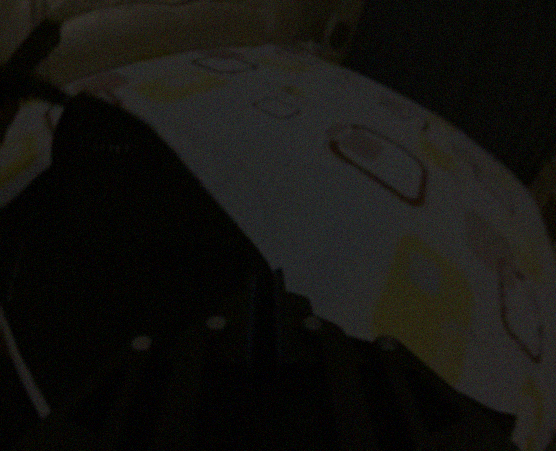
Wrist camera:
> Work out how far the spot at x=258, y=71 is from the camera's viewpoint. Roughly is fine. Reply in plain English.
762 mm.
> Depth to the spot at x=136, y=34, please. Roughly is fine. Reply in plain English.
603 mm or so.
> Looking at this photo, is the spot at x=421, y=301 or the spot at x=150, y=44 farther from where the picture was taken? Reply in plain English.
The spot at x=150, y=44 lies farther out.
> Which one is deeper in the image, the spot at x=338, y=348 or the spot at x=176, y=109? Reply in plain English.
The spot at x=176, y=109 is deeper.
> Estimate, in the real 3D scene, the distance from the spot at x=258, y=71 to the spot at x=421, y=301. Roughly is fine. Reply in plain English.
They're about 868 mm apart.
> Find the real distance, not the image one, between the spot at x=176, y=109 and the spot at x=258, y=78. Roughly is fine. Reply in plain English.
Estimated: 371 mm.
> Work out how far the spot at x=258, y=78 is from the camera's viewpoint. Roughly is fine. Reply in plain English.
I'd estimate 711 mm.
